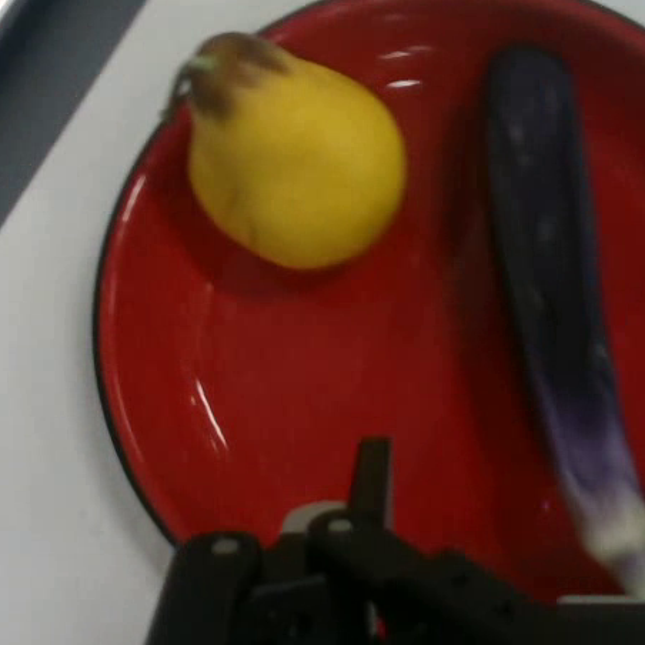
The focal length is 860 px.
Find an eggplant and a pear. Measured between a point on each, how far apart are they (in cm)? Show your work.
Eggplant: at (555, 266), depth ≈ 31.3 cm
Pear: at (297, 161), depth ≈ 28.1 cm
Gap across the image ≈ 9.4 cm
Depth gap = 31.3 - 28.1 = 3.2 cm
Total distance = √(gap across the image² + depth gap²) = √(9.4² + 3.2²) = 9.9 cm
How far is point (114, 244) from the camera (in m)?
0.32
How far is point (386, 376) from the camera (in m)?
0.32
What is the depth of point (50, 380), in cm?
33.4
